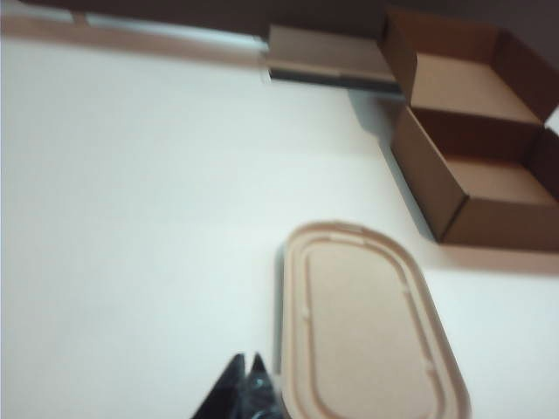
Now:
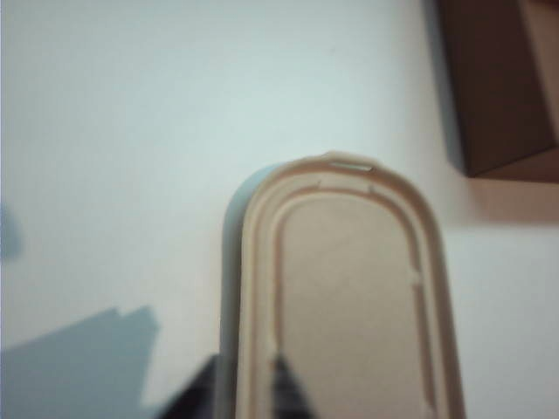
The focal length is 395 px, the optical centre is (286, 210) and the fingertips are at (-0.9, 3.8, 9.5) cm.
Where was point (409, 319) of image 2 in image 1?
[403, 310]
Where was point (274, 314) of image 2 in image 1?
[306, 298]
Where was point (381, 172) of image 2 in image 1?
[369, 231]
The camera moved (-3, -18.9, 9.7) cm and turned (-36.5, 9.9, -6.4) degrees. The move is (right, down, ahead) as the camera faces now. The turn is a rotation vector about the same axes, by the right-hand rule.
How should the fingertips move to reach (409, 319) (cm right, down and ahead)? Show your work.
Match in image 1: (403, 310)
Lens distortion: small
With the camera's turn undone = (403, 310) rotated by (36.5, -9.9, 6.4) degrees = (335, 58)
Shift in y = 58 - 319 = -261 px
Pixels from centre = 58 - 210 = -152 px
Depth = (focal length * move down - pixels from centre * move ahead) / shift = (395 * (-18.9) - (-152) * 9.7) / (-261) = (-7465.5 - (-1474.4)) / (-261) = -5991.1 / (-261) = 23.0 cm
Right of the camera = (x - centre x) * depth / focal length = (409 - 286) * 23.0 / 395 = 7.2 cm
Down from the camera = (y - centre y) * depth / focal length = (319 - 210) * 23.0 / 395 = 6.3 cm
Offset = (right, down, depth) - fingertips = (7.2, 6.3, 23.0) - (-0.9, 3.8, 9.5) = (8.1, 2.5, 13.5) cm
Is that point where the fingertips would close? no
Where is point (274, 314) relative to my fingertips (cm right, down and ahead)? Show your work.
Match in image 1: (306, 298)
Lens distortion: small
With the camera's turn undone = (306, 298) rotated by (36.5, -9.9, 6.4) degrees = (239, 32)
Shift in y = 32 - 314 = -282 px
Pixels from centre = 32 - 210 = -178 px
Depth = (focal length * move down - pixels from centre * move ahead) / shift = (395 * (-18.9) - (-178) * 9.7) / (-282) = (-7465.5 - (-1726.6)) / (-282) = -5738.9 / (-282) = 20.4 cm
Right of the camera = (x - centre x) * depth / focal length = (274 - 286) * 20.4 / 395 = -0.6 cm
Down from the camera = (y - centre y) * depth / focal length = (314 - 210) * 20.4 / 395 = 5.4 cm
Offset = (right, down, depth) - fingertips = (-0.6, 5.4, 20.4) - (-0.9, 3.8, 9.5) = (0.3, 1.6, 10.9) cm
Is that point where the fingertips would close? no
